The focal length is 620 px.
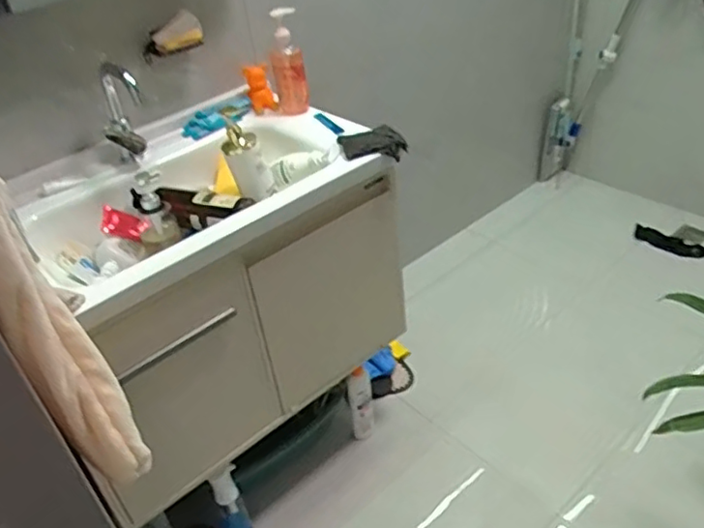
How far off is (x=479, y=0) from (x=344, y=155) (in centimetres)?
130.0

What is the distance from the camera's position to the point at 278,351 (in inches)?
50.69

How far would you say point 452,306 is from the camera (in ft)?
6.852

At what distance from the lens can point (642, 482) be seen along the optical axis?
140.1cm

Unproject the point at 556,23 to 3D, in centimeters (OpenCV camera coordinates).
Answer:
(77.4, -91.0, 234.2)

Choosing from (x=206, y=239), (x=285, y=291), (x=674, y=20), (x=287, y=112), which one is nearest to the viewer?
(x=206, y=239)

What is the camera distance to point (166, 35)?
1320 millimetres

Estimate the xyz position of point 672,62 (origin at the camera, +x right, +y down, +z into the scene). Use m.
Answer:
(1.098, -0.691, 2.132)

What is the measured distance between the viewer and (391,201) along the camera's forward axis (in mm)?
1321

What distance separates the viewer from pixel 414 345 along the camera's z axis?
1966 mm

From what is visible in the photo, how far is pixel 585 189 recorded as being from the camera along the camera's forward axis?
100.29 inches

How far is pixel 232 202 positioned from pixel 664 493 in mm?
1119

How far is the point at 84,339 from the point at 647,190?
2293 mm

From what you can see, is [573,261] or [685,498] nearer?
[685,498]

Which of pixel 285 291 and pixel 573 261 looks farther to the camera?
pixel 573 261

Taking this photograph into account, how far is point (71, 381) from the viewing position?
0.728m

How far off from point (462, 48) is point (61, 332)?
199.1cm

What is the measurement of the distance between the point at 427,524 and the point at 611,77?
1725mm

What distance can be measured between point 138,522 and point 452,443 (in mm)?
815

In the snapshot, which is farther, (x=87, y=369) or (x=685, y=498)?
(x=685, y=498)

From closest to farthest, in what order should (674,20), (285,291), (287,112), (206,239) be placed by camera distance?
(206,239) → (285,291) → (287,112) → (674,20)

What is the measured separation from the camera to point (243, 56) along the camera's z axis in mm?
1579

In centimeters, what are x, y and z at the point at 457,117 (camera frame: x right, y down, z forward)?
(43.0, -59.5, 251.0)
